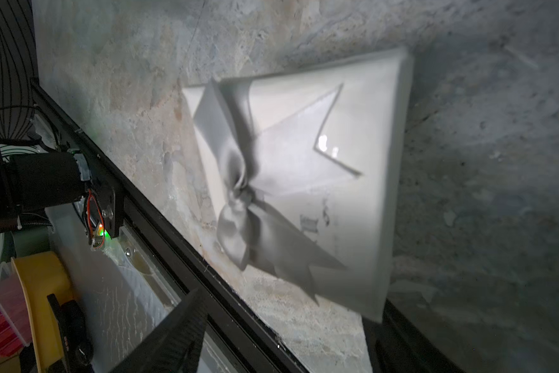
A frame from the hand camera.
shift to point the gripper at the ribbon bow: Left by 0.1 centimeters / up by 6.1 centimeters
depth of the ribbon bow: 6.8 centimeters
